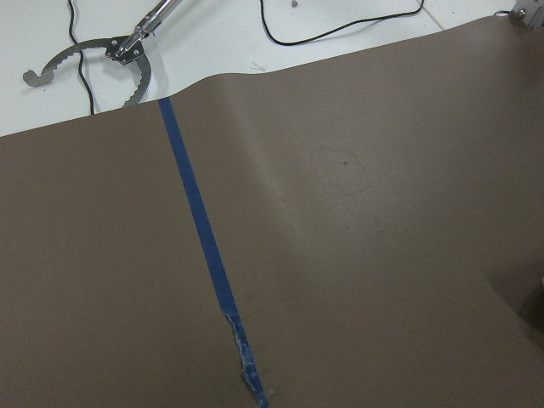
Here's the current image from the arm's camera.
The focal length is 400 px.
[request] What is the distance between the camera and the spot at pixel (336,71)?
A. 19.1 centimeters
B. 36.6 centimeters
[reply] B.
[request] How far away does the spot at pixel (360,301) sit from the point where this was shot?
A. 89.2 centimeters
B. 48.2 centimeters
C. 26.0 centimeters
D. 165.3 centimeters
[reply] C.
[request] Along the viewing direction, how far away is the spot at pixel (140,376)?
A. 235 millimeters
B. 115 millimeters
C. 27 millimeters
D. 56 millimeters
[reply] A.
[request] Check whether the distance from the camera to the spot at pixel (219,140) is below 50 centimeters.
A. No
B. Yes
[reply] B.
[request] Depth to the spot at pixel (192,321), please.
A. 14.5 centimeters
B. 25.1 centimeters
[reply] B.
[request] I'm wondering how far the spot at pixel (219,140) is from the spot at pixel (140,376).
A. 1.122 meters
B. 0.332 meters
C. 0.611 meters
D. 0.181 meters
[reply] D.
